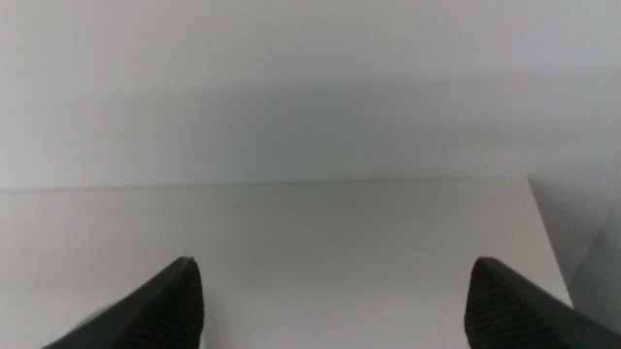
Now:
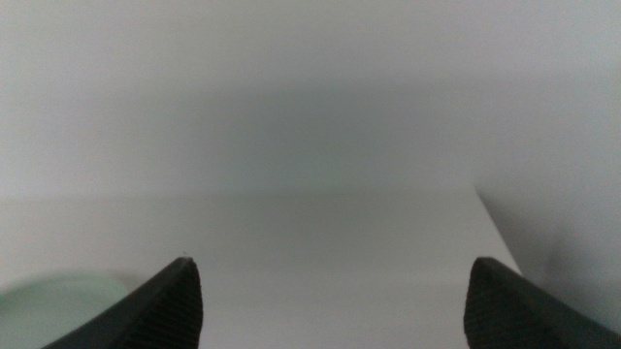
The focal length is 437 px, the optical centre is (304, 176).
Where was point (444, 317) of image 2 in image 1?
hidden
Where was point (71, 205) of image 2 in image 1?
[119, 187]
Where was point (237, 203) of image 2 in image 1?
[279, 184]
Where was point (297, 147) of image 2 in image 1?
[339, 135]
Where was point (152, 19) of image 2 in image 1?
[179, 17]
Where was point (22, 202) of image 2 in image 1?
[72, 184]
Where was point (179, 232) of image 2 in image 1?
[227, 222]
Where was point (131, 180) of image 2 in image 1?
[174, 166]
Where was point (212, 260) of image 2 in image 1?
[263, 258]
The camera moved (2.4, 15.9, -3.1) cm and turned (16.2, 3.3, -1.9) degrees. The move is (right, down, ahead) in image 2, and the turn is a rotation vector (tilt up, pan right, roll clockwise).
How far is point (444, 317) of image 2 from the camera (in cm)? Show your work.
In image 1: hidden, so can't triangulate
Depth by eye ≈ 46.2 cm
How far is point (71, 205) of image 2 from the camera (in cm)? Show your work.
In image 1: (119, 187)
Lens distortion: small
Without the rotation = (119, 187) rotated by (-16.2, -3.3, 1.9) degrees = (76, 310)
Disparity in y = 310 - 205 = 105 px
Pixels from centre = 310 - 176 = 134 px
Depth = (focal length × move down - pixels from centre × move ahead) / disparity = (437 × 15.9 - 134 × (-3.1)) / 105 = (6948.3 - (-415.4)) / 105 = 7363.7 / 105 = 70.1 cm
